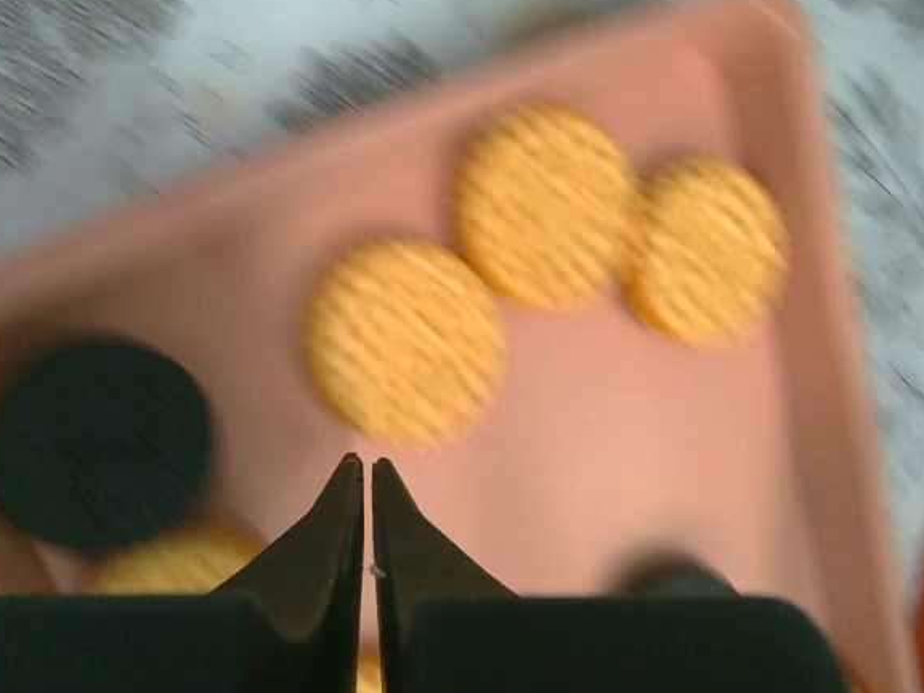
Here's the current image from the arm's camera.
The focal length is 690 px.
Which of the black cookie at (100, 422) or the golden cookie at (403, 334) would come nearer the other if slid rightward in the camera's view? the black cookie
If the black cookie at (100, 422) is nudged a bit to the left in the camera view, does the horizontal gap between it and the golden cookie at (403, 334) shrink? no
